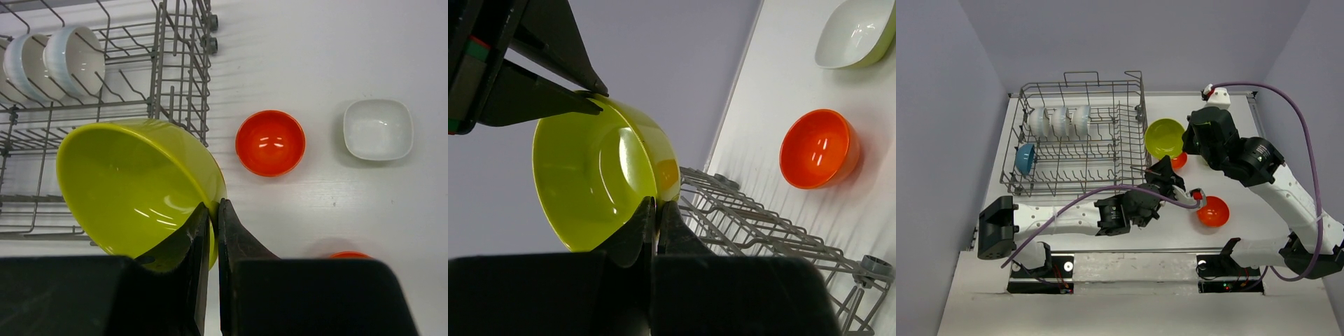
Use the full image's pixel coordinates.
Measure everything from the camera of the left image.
What is the fingertip distance to the pale squarish bowl seen at x=378, y=130, in metres?
0.419
Left or right of the gripper: the orange bowl seen at x=270, y=142?
right
How far must you still advance to be level with the orange bowl seen at x=270, y=142, in metres?
0.260
